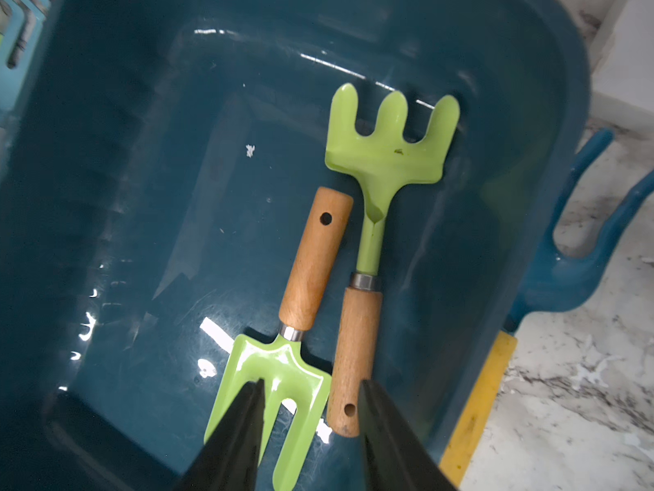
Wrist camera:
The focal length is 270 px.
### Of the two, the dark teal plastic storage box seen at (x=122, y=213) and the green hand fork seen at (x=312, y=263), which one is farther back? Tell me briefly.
Probably the dark teal plastic storage box.

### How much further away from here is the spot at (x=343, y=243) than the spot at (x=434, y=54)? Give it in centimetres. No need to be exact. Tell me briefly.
The spot at (x=343, y=243) is 4 cm farther back.

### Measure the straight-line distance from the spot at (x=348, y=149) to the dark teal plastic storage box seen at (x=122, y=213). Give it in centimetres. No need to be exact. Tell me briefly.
Looks like 17 cm.

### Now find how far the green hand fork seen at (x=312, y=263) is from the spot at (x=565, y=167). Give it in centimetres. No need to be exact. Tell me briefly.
approx 11 cm

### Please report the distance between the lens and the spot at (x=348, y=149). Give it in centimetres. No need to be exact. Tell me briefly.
It's 16 cm away.

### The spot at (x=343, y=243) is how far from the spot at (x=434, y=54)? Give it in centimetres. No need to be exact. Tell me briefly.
About 10 cm apart.

